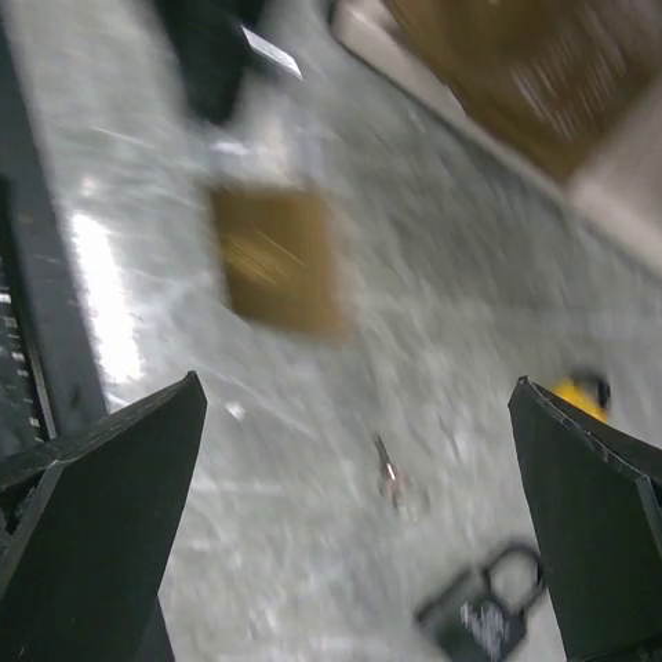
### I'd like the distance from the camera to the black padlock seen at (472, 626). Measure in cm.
31.5 cm

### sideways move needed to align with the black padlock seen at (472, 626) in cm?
6.3 cm to the right

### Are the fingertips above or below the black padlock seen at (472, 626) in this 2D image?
above

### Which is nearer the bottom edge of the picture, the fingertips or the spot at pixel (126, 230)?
the fingertips

